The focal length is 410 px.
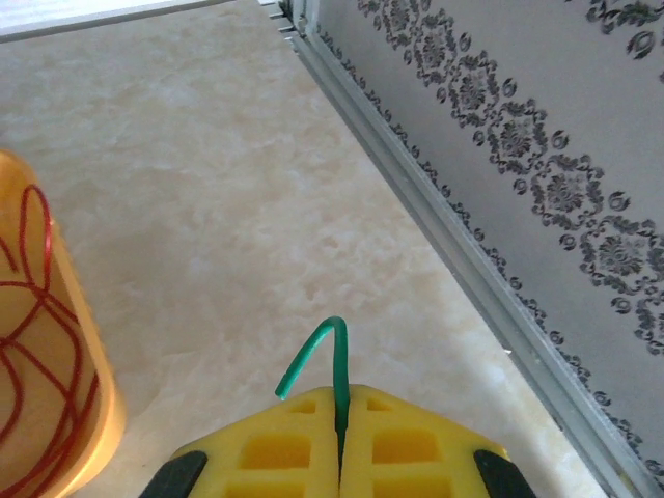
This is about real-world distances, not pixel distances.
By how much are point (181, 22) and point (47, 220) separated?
12.97 inches

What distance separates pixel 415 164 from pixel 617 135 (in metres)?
0.207

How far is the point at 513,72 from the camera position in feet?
1.023

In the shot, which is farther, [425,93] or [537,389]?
[425,93]

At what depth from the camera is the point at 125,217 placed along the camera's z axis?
336mm

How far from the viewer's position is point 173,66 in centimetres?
42.6

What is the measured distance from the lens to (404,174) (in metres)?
0.426

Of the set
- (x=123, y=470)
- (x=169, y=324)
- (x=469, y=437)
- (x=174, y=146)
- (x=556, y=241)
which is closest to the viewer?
(x=469, y=437)

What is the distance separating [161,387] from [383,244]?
20.4cm

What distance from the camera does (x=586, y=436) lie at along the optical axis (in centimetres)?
33.0

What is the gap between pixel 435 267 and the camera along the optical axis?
350mm

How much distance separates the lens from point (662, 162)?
0.803ft

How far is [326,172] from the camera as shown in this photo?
1.262ft

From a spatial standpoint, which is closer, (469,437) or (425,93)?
(469,437)

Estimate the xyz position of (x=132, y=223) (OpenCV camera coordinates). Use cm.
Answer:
(-16.4, -2.5, 33.4)

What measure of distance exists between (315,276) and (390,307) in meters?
0.065

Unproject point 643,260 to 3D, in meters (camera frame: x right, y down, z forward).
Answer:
(0.214, 0.005, 0.277)
